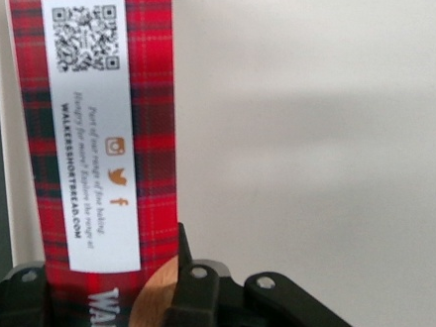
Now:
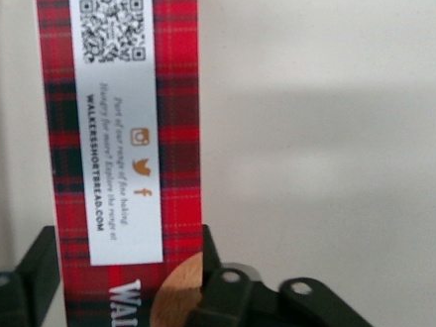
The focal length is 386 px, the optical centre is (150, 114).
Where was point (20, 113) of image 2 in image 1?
hidden
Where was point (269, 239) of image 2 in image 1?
[241, 191]
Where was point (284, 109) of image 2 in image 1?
[252, 81]
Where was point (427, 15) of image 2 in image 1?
[368, 3]
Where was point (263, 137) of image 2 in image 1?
[235, 105]
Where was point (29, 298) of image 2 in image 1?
on the gripper
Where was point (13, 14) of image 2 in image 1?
hidden
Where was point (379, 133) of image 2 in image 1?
[331, 101]
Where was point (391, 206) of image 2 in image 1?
[343, 163]
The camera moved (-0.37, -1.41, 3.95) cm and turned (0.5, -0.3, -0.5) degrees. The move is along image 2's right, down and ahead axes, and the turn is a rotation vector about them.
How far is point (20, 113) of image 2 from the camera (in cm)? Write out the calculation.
Same point in image 1: hidden, so can't triangulate
Depth by eye ≈ 17.7 cm
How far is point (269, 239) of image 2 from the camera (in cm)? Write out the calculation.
Same point in image 1: (241, 191)
Lens distortion: small
Corrected for the turn = (241, 191) rotated by (-0.5, 0.3, 0.5) degrees = (243, 195)
Shift in y = 195 − 239 = -44 px
Pixels from centre = 195 − 114 = 81 px
Depth = (focal length × move down − pixels from centre × move ahead) / shift = (386 × (-1.41) − 81 × 3.95) / (-44) = (-544.26 − 319.95) / (-44) = -864.21 / (-44) = 19.6 cm
